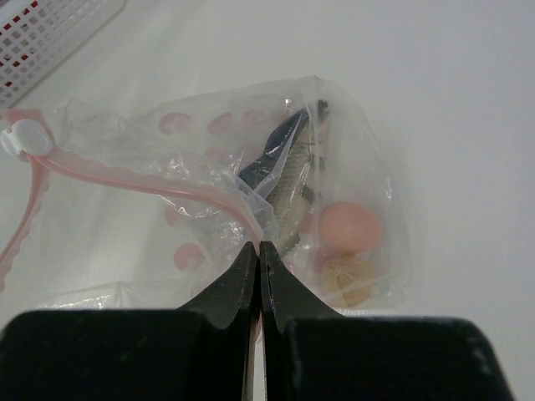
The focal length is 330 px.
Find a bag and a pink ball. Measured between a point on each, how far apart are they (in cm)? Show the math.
Bag: at (147, 202), depth ≈ 34.5 cm
Pink ball: at (349, 227), depth ≈ 31.7 cm
Difference in the image plane ≈ 20.8 cm
Depth difference = 34.5 - 31.7 = 2.8 cm
Straight-line distance = sqrt(difference in the image plane^2 + depth difference^2) = sqrt(20.8^2 + 2.8^2) = 21.0 cm
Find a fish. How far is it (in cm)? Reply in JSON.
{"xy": [290, 200], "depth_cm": 32.3}
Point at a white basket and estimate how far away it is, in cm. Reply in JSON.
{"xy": [42, 31], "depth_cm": 32.3}
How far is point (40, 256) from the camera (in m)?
0.330
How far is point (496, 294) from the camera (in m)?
0.304
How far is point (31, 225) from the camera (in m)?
0.338
